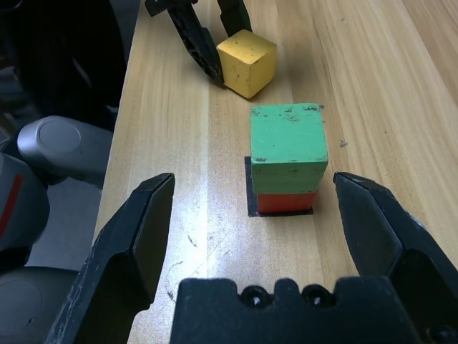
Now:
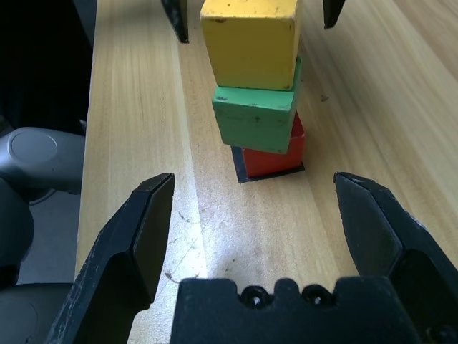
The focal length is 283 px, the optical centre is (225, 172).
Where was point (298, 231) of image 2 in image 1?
[298, 273]
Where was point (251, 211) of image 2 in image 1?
[256, 246]
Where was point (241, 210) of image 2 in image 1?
[247, 243]
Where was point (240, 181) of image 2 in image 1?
[249, 215]
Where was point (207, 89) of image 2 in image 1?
[231, 117]
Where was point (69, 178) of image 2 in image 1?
[87, 170]
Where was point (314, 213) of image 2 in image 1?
[315, 258]
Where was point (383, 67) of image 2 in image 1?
[405, 121]
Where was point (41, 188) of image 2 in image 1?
[60, 175]
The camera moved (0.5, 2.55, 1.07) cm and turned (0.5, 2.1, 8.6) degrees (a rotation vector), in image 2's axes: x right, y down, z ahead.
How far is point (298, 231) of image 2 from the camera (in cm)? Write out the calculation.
In image 1: (298, 273)
Lens distortion: small
With the camera's turn undone = (298, 273) rotated by (-0.5, -2.1, -8.6) degrees = (302, 264)
Shift in y = 264 - 231 = 33 px
Pixels from centre = 264 - 172 = 92 px
Depth = (focal length × move down - pixels from centre × move ahead) / shift = (283 × 2.55 - 92 × 1.07) / 33 = (721.65 - 98.44) / 33 = 623.21 / 33 = 18.9 cm
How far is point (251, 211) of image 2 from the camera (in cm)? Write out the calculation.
In image 1: (256, 246)
Lens distortion: small
With the camera's turn undone = (256, 246) rotated by (-0.5, -2.1, -8.6) degrees = (257, 244)
Shift in y = 244 - 211 = 33 px
Pixels from centre = 244 - 172 = 72 px
Depth = (focal length × move down - pixels from centre × move ahead) / shift = (283 × 2.55 - 72 × 1.07) / 33 = (721.65 - 77.04) / 33 = 644.61 / 33 = 19.5 cm
